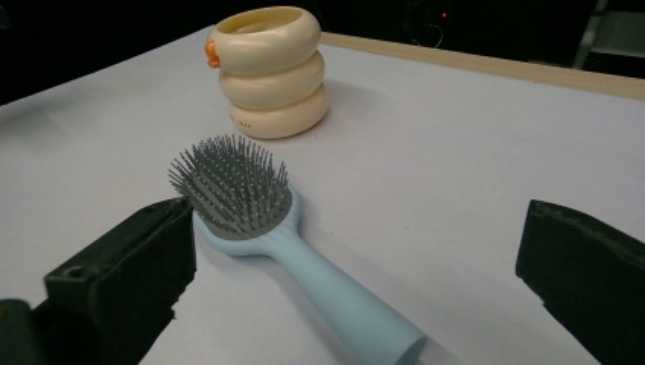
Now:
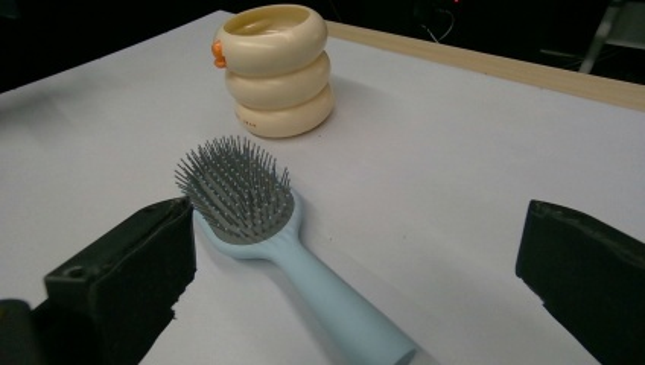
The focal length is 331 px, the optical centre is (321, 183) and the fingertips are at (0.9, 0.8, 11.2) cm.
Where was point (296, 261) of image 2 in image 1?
[296, 256]
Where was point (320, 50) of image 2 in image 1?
[313, 49]
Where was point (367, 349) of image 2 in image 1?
[374, 339]
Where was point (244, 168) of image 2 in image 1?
[239, 162]
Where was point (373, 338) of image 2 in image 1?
[380, 328]
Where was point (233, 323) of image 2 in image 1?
[230, 321]
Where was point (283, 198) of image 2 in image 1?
[281, 192]
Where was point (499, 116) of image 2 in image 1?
[495, 111]
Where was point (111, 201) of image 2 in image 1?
[105, 204]
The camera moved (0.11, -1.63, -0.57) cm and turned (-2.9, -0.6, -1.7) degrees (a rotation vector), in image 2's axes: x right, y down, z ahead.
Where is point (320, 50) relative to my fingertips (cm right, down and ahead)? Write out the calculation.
Same point in image 1: (313, 49)
Lens distortion: small
With the camera's turn undone = (313, 49) rotated by (2.9, 0.6, 1.7) degrees = (321, 29)
Parallax in y = 29 − 50 = -21 px
Pixels from centre = 29 − 183 = -154 px
Depth = (focal length × move down − pixels from centre × move ahead) ÷ parallax = (331 × (-1.63) − (-154) × (-0.57)) ÷ (-21) = (-539.53 − 87.78) ÷ (-21) = -627.31 ÷ (-21) = 29.9 cm
Right of the camera = (x − centre x) × depth ÷ focal length = (320 − 321) × 29.9 ÷ 331 = -0.1 cm
Down from the camera = (y − centre y) × depth ÷ focal length = (50 − 183) × 29.9 ÷ 331 = -12.0 cm
From the fingertips = (right, down, depth) − fingertips = (-0.1, -12.0, 29.9) − (0.9, 0.8, 11.2) = (-1.0, -12.8, 18.7) cm
Would closing now pinch that exact spot? no
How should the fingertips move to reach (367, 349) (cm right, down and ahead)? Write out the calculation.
Same point in image 1: (374, 339)
Lens distortion: small
With the camera's turn undone = (374, 339) rotated by (2.9, 0.6, 1.7) degrees = (372, 321)
Parallax in y = 321 − 349 = -28 px
Pixels from centre = 321 − 183 = 138 px
Depth = (focal length × move down − pixels from centre × move ahead) ÷ parallax = (331 × (-1.63) − 138 × (-0.57)) ÷ (-28) = (-539.53 − (-78.66)) ÷ (-28) = -460.87 ÷ (-28) = 16.5 cm
Right of the camera = (x − centre x) × depth ÷ focal length = (367 − 321) × 16.5 ÷ 331 = 2.3 cm
Down from the camera = (y − centre y) × depth ÷ focal length = (349 − 183) × 16.5 ÷ 331 = 8.3 cm
From the fingertips = (right, down, depth) − fingertips = (2.3, 8.3, 16.5) − (0.9, 0.8, 11.2) = (1.4, 7.5, 5.3) cm
Would closing now pinch that exact spot? no
